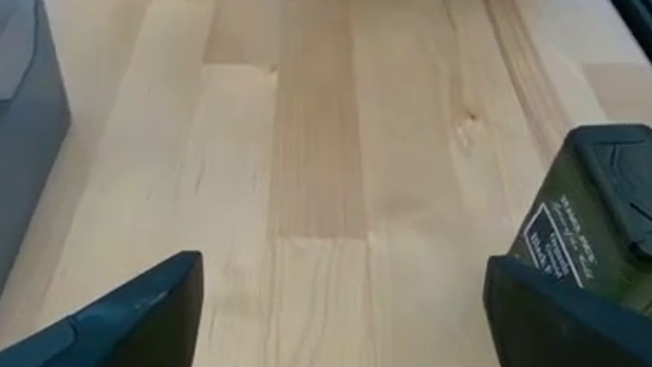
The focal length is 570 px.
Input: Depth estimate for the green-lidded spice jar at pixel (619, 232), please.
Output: 7 inches
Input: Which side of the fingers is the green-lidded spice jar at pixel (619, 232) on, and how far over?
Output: Right by 4 inches
